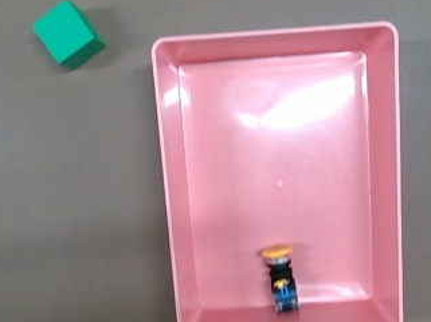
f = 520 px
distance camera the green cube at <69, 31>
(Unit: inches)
22 inches
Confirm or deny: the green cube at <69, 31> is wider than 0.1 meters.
No
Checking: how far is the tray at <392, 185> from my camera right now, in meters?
0.55 meters
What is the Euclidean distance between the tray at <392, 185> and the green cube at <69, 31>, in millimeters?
382 millimeters
